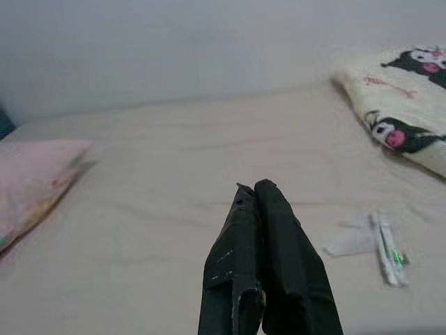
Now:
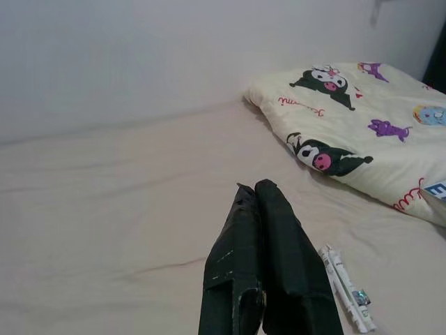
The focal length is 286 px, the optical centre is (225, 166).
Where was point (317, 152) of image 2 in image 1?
[392, 129]
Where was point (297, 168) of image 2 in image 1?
[370, 145]
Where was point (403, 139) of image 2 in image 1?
out of view
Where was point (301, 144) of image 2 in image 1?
[378, 121]
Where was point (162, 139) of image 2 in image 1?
[247, 110]
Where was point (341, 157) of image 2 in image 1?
[417, 135]
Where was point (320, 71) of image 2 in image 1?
[423, 51]
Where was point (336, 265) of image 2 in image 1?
[382, 227]
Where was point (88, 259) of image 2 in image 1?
[173, 189]
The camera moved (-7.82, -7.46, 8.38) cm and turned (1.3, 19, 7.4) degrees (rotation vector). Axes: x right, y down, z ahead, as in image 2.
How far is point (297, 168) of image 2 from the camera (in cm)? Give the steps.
Match in image 1: (370, 145)
Lens distortion: small
With the camera's turn undone = (370, 145) rotated by (-1.3, -19, -7.4) degrees = (262, 142)
Disparity in x = 262 − 297 = -35 px
Pixels from centre = 262 − 225 = 37 px
Depth = (focal length × move right − pixels from centre × move ahead) ÷ disparity = (286 × (-7.82) − 37 × 8.38) ÷ (-35) = (-2236.52 − 310.06) ÷ (-35) = -2546.58 ÷ (-35) = 72.8 cm
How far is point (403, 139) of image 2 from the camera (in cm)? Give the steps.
Match in image 1: out of view, so can't triangulate
Depth by eye ≈ 75.0 cm
